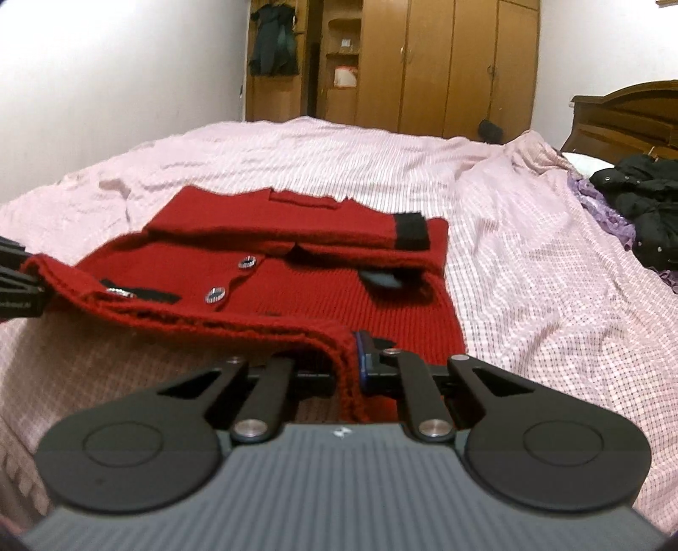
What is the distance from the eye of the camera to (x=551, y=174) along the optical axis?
78.9cm

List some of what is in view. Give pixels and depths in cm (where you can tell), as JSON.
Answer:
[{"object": "cardigan", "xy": [296, 276], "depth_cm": 33.0}, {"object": "black jacket", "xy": [644, 198]}]

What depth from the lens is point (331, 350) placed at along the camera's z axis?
102 millimetres

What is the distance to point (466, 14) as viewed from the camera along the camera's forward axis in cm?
194.3

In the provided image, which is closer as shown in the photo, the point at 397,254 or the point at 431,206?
the point at 397,254

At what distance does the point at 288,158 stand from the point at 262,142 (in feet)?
0.868

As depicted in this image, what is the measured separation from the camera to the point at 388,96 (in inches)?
97.63

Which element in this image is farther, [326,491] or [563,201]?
[563,201]

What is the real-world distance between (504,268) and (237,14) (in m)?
3.812

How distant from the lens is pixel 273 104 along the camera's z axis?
3082 mm

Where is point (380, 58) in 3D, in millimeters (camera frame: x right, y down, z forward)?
(312, -1796, 2329)

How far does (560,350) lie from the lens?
0.235 metres

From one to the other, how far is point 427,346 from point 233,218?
0.957 feet

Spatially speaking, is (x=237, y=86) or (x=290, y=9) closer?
(x=290, y=9)

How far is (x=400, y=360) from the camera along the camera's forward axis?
0.313ft

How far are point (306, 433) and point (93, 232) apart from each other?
541mm

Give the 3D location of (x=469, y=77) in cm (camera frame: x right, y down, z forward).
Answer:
(108.4, -161.8, 223.9)

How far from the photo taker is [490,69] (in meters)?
2.151
